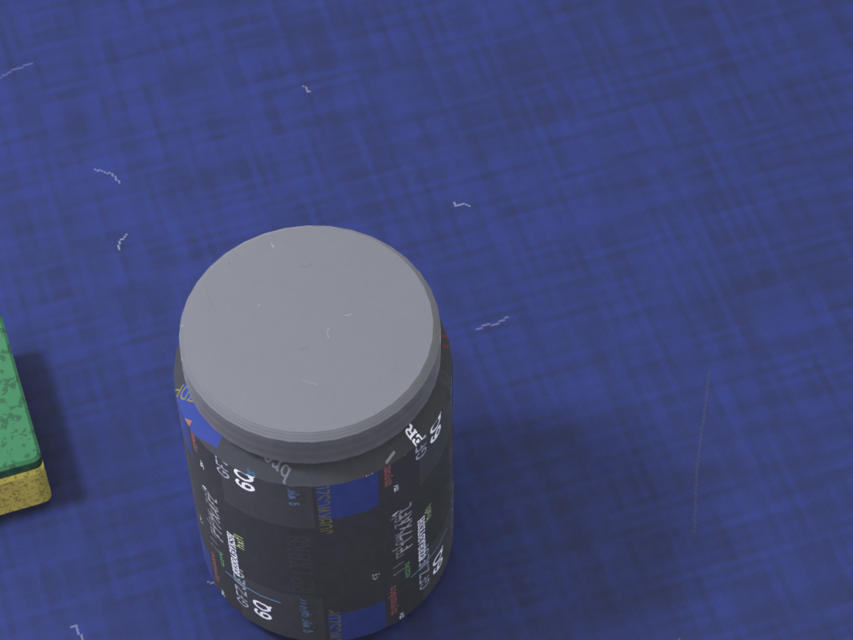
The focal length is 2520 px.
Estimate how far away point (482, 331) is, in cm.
83.6
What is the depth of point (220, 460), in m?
0.69
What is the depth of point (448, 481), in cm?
74.5
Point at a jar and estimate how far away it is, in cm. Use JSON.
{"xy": [318, 431], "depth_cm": 67.5}
